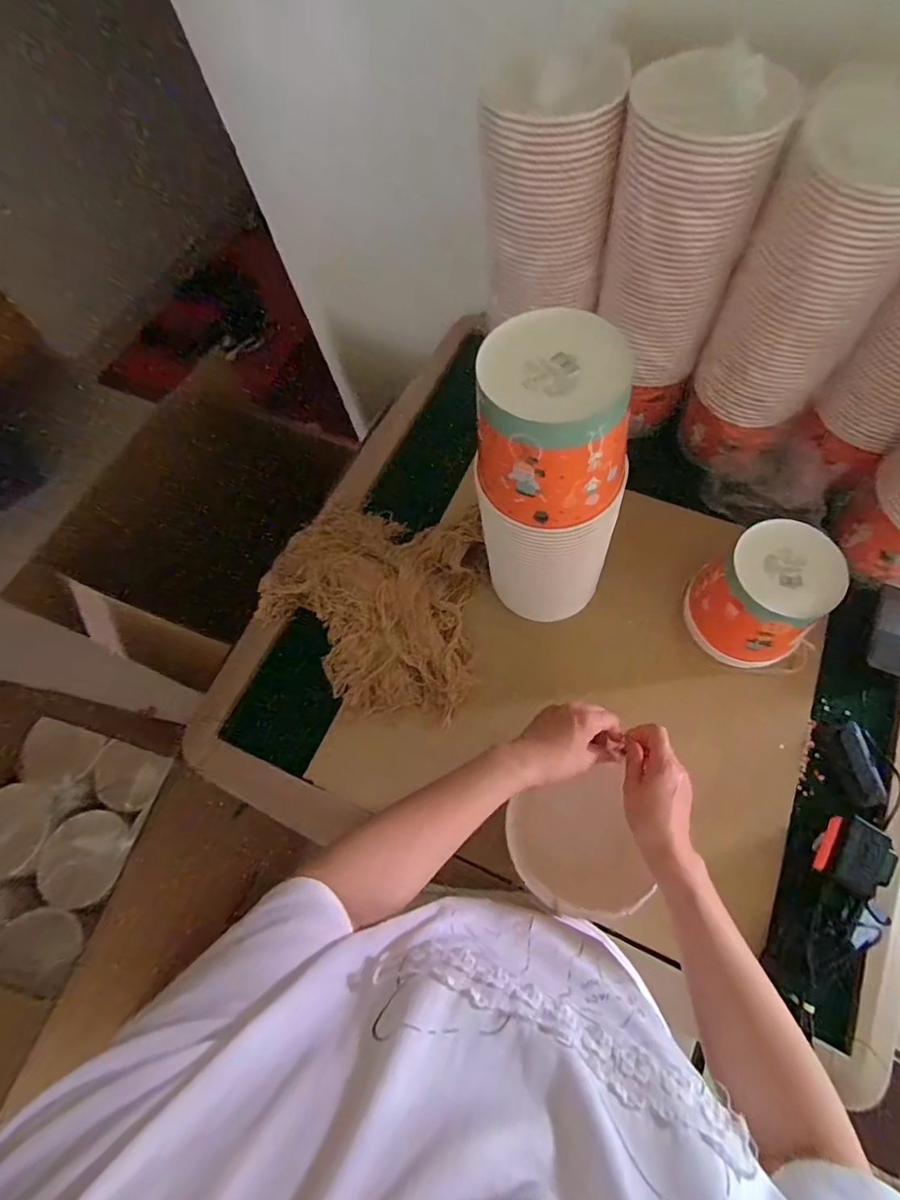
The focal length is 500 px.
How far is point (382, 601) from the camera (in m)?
0.692
